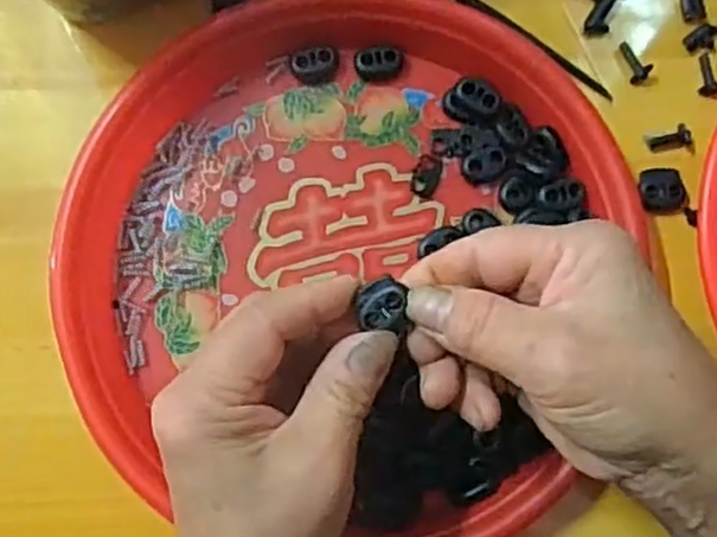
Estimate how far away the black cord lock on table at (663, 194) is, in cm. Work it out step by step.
Endpoints: (638, 191), (687, 191)
Actual span ≈ 2.2 cm
Span in the image = 687 - 638 = 49 px
Focal length ≈ 790 px
Distance = focal length · actual span / span in the image = 790 · 2.2 / 49 = 35.5 cm
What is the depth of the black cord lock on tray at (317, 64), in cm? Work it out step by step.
Endpoints: (288, 66), (339, 66)
Actual span ≈ 2.2 cm
Span in the image = 339 - 288 = 51 px
Distance = focal length · actual span / span in the image = 790 · 2.2 / 51 = 34.1 cm
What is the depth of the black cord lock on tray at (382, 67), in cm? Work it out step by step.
Endpoints: (353, 64), (405, 64)
Actual span ≈ 2.3 cm
Span in the image = 405 - 353 = 52 px
Distance = focal length · actual span / span in the image = 790 · 2.3 / 52 = 34.9 cm
